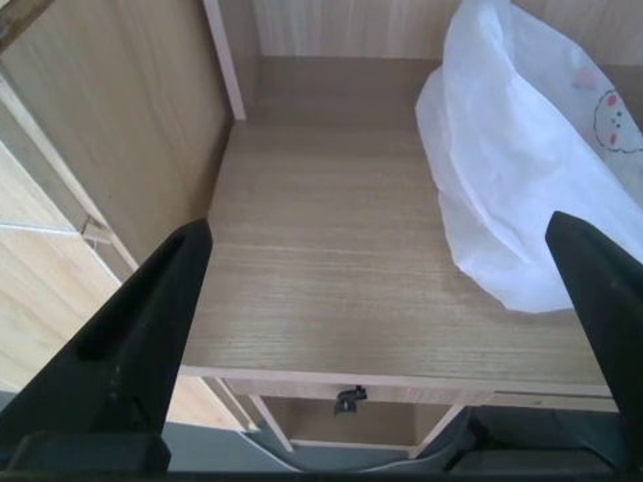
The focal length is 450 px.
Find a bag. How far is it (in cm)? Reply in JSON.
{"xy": [537, 176], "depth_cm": 36.7}
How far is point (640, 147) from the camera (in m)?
0.454
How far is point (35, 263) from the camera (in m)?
0.387
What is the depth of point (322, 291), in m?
0.426
